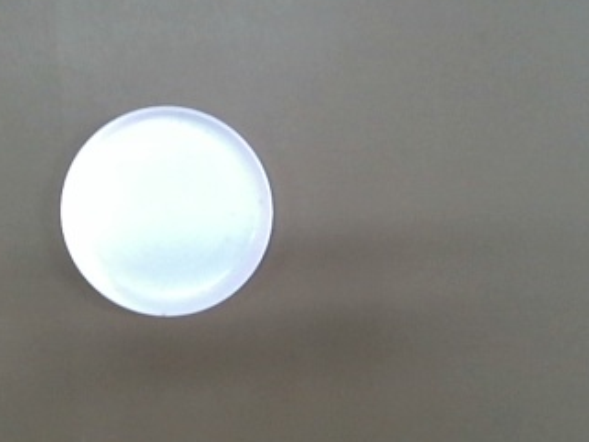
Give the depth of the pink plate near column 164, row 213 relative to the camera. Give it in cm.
62.9cm
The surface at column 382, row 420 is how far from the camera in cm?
69.1cm
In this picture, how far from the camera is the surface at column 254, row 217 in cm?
63.7cm
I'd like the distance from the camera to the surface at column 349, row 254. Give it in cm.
66.0cm
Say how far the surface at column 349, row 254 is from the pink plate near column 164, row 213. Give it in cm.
17.2cm
